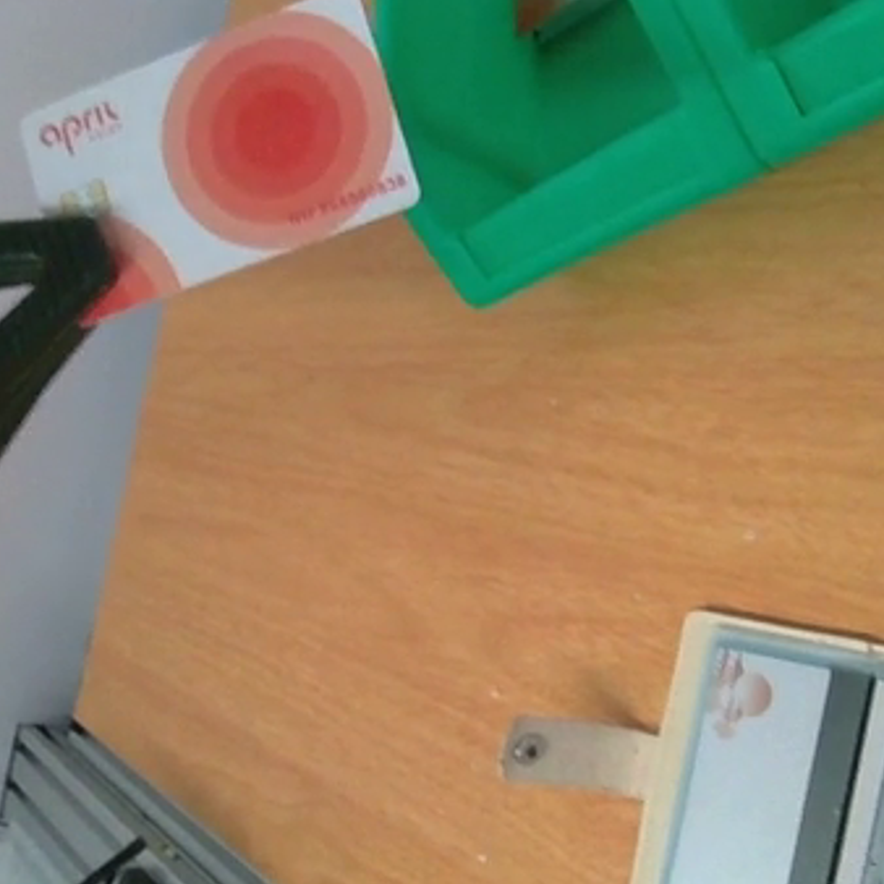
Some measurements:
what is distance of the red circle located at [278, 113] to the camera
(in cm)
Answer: 23.3 centimeters
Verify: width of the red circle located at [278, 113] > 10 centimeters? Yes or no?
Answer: no
